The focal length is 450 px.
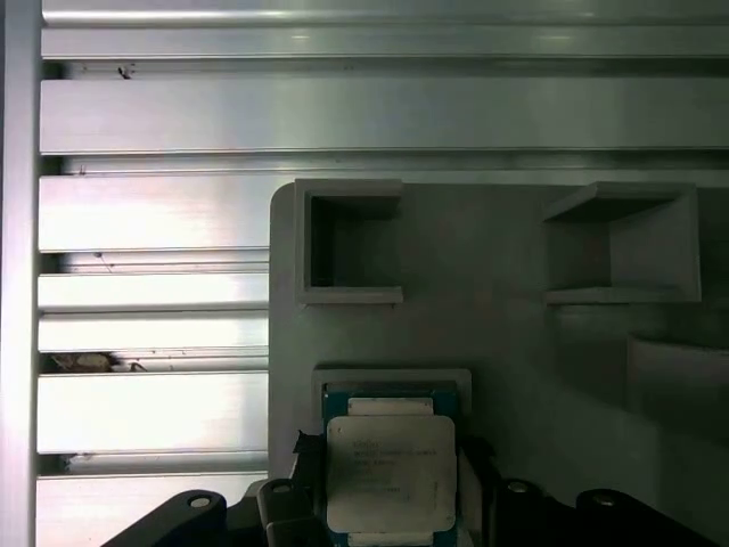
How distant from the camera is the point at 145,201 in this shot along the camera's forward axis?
181mm

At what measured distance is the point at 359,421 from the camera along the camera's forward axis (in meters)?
0.149

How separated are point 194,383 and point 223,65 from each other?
13.0cm

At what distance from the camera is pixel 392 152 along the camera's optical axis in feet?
0.609

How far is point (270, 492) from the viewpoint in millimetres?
110

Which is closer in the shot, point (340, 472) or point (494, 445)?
point (340, 472)

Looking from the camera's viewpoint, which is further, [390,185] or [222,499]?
[390,185]

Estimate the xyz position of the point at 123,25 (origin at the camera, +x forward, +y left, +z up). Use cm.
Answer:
(18.6, 9.9, 10.6)

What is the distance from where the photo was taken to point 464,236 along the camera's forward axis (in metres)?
0.177

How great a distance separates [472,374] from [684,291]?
0.076 metres

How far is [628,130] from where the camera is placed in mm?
187

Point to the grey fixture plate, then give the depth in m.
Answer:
[513,343], 0.176 m

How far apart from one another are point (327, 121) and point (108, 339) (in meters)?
0.125

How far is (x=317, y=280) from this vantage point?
149mm

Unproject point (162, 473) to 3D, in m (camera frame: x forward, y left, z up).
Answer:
(0.176, 0.079, -0.076)

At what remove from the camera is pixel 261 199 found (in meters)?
0.182

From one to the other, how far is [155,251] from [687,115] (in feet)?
0.747

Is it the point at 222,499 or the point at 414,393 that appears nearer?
the point at 222,499
